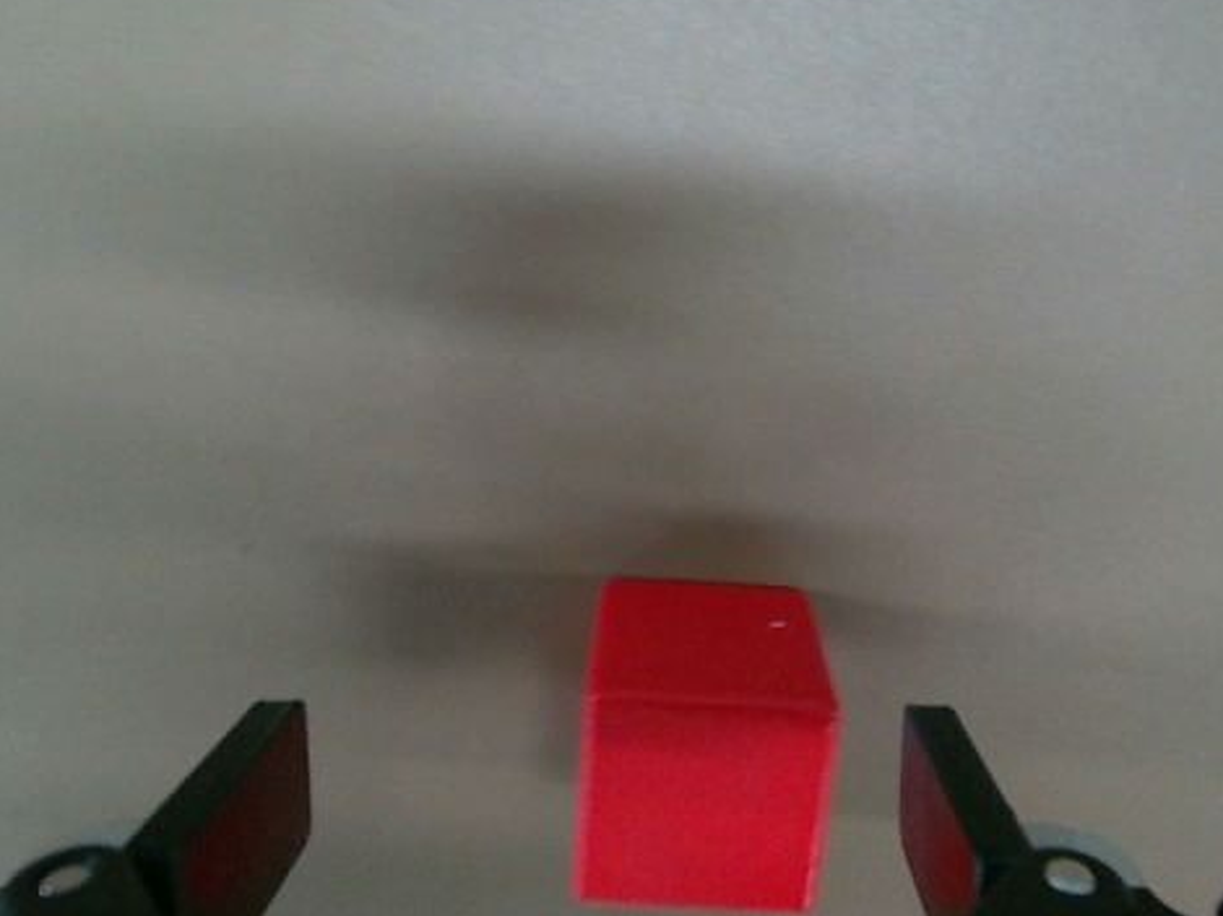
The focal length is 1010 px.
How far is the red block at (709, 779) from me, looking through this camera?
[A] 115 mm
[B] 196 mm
B
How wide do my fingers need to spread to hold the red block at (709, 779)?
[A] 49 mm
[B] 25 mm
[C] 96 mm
A
